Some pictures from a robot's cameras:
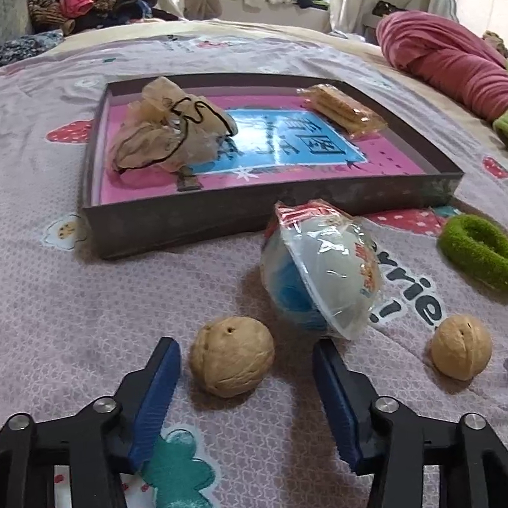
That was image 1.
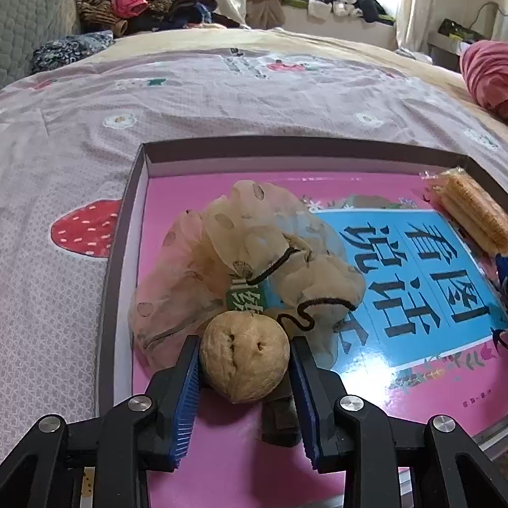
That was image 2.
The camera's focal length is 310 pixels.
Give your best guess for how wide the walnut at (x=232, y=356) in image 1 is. 3.3 cm
